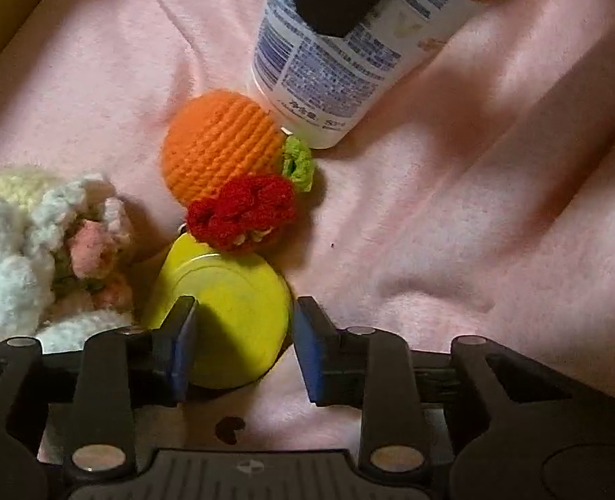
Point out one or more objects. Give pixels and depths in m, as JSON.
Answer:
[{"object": "red flower", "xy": [244, 215], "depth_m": 0.152}, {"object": "yellow round jar", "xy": [221, 320], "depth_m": 0.156}, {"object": "orange crochet ball", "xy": [221, 146], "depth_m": 0.155}]

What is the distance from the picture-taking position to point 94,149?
0.571 ft

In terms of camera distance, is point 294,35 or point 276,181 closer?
point 294,35

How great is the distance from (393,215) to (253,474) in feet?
0.365

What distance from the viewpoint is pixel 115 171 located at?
0.174 m

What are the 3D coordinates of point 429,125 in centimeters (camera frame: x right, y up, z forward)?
(3.8, 3.8, 15.1)

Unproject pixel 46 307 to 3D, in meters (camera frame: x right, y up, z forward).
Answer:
(-0.068, -0.017, 0.121)

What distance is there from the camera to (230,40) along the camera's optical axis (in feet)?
0.565

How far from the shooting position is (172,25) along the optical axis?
0.178 metres

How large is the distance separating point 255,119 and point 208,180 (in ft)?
0.082

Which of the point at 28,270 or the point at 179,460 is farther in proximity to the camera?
the point at 28,270

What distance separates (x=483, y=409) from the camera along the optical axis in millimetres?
75

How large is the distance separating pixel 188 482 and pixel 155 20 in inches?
6.91

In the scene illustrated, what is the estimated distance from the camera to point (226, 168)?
15.5 cm

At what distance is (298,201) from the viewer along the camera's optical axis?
0.171m

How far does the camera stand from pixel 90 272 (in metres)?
0.132

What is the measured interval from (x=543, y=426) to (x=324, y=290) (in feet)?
0.340
